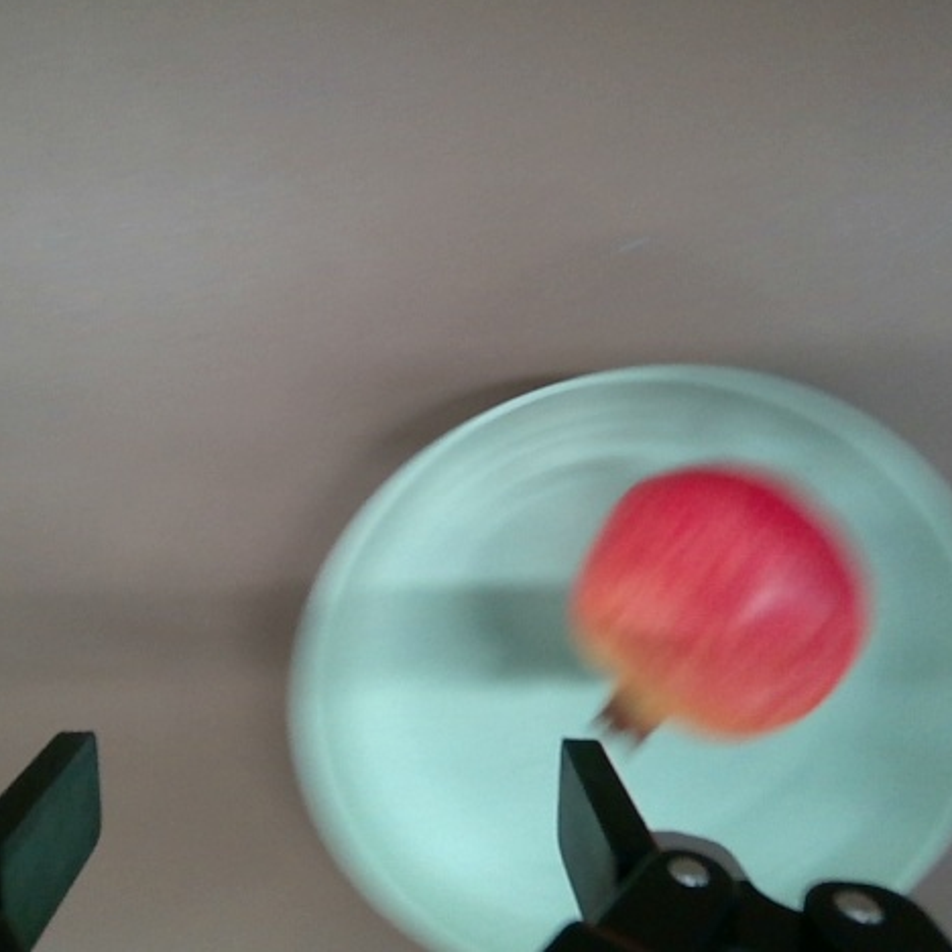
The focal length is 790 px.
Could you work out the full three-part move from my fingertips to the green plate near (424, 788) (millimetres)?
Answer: 25 mm right, then 72 mm down, then 116 mm forward
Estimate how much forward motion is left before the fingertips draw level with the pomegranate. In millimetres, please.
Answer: about 43 mm
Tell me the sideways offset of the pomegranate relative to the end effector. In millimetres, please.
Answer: 99 mm right
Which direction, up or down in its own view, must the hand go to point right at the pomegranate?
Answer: up
